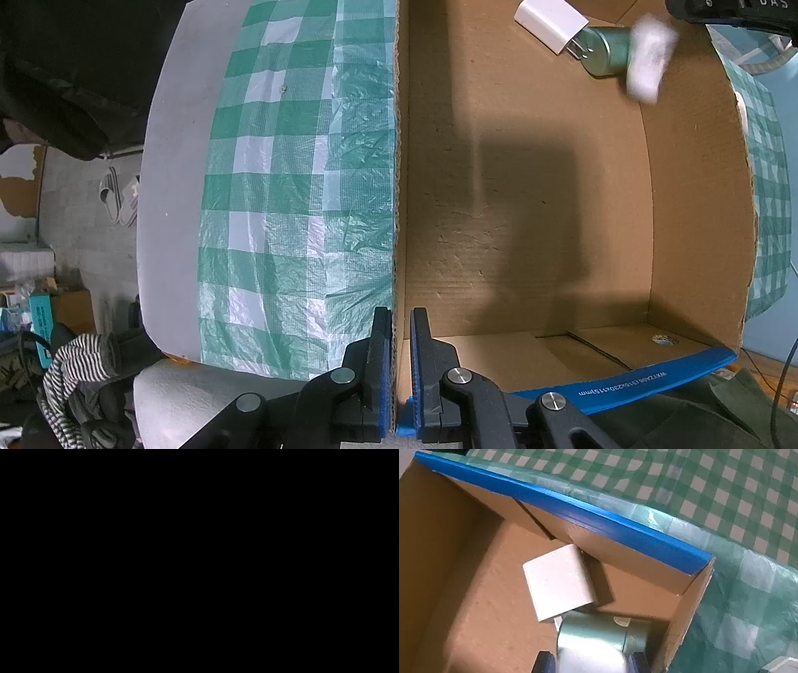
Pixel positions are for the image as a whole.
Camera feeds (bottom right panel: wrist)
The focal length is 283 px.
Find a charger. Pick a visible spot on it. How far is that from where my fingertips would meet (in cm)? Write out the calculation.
Where the fingertips would meet: pixel (593, 667), depth: about 12.9 cm
Charger: pixel (556, 586), depth: about 21.4 cm
Forward = object depth - fingertip depth = 21.4 - 12.9 = 8.5 cm
Right of the fingertips: about -2.7 cm
Down from the fingertips: about -3.9 cm
Distance = sqrt(forward^2 + right^2 + down^2) = sqrt(8.5^2 + (-2.7)^2 + (-3.9)^2) = 9.7 cm
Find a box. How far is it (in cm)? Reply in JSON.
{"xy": [429, 592], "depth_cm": 25.2}
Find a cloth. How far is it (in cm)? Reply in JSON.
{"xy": [694, 477], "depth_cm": 56.1}
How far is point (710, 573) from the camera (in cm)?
11.2
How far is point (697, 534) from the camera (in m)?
0.223
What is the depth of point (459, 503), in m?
0.239
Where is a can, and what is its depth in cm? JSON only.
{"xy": [597, 635], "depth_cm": 18.4}
